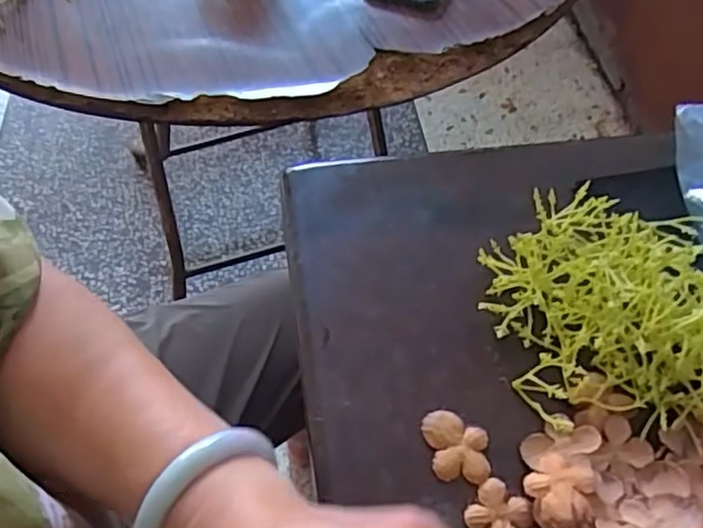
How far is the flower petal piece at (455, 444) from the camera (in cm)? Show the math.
Edges: (446, 410), (446, 482)
Real span ≈ 3.7 cm
Span in the image = 482 - 410 = 72 px
Focal length ≈ 640 px
Depth = focal length × real span / span in the image = 640 × 3.7 / 72 = 32.9 cm
